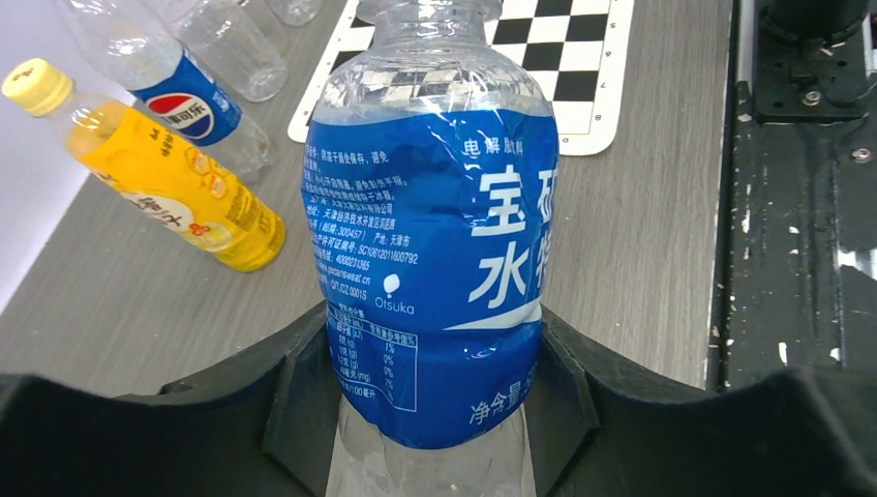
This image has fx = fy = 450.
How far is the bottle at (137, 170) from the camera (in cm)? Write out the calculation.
True size ≈ 5.7 cm
Edges: (122, 195), (165, 128)
Size in the image = sqrt((165 - 122)^2 + (195 - 128)^2) = 80 px
Depth = focal length * true size / size in the image = 450 * 5.7 / 80 = 32.1 cm
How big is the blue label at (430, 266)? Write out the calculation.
True size ≈ 6.9 cm
Edges: (430, 115), (430, 447)
Size in the image = 447 - 115 = 332 px
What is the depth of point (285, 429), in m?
0.09
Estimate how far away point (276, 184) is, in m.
0.47
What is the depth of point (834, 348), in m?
0.28
